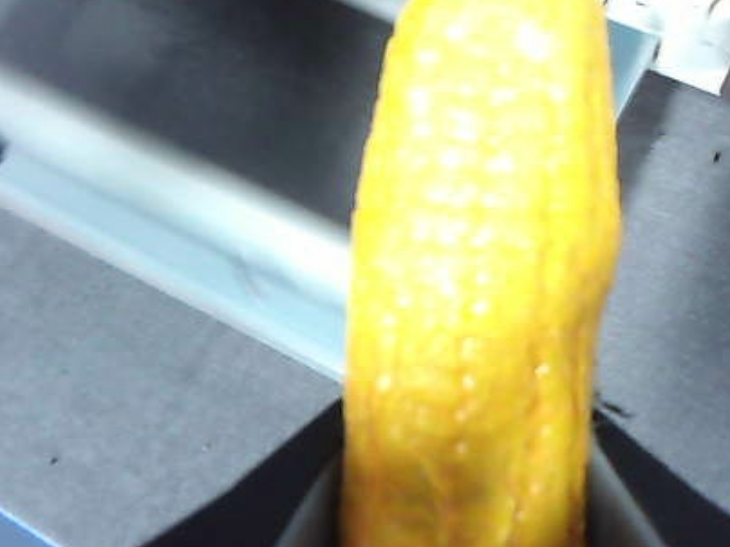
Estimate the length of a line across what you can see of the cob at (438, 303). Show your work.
Real size: about 3.1 cm
Endpoints: (349, 298), (600, 314)
Size in pixels = sqrt((600 - 349)^2 + (314 - 298)^2) = 252 px
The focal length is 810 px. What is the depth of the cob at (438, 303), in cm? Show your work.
Depth = focal length * real size / size in pixels = 810 * 3.1 / 252 = 10.0 cm
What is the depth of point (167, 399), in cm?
32.6
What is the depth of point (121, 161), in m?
0.35
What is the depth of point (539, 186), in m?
0.10
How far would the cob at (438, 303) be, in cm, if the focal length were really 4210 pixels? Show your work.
Depth = focal length * real size / size in pixels = 4210 * 3.1 / 252 = 51.8 cm
